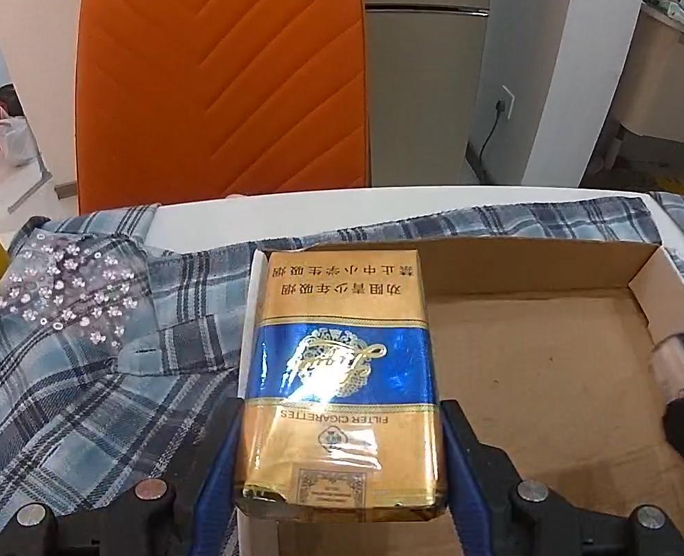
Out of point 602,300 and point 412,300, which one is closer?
point 412,300

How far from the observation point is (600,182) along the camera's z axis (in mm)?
1509

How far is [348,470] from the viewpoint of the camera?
0.092 meters

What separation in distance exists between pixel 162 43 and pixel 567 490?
0.520 m

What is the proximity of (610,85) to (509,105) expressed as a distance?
1.121 feet

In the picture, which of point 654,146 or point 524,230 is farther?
point 654,146

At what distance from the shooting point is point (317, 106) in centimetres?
40.6

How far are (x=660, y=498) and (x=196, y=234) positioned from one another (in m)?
0.319

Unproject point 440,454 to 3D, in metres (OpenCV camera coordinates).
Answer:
(0.024, 0.043, 0.095)

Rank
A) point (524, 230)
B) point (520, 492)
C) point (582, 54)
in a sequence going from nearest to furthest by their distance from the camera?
point (520, 492)
point (524, 230)
point (582, 54)

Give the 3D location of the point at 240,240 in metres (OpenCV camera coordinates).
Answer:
(-0.064, -0.024, 0.262)

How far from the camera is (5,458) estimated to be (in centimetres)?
12.9

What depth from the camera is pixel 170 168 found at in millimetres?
483

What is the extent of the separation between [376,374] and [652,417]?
0.605 feet

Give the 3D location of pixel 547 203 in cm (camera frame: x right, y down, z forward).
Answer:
(15.8, -5.9, 29.7)

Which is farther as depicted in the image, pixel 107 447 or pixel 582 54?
pixel 582 54

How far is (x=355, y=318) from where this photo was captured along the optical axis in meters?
0.121

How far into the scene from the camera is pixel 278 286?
0.424ft

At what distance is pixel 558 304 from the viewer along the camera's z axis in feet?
0.738

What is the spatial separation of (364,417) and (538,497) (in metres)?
0.047

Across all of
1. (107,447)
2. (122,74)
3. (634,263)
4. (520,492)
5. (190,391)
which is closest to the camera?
(520,492)

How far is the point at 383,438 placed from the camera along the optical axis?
3.81 inches

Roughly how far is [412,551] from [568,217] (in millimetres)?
254
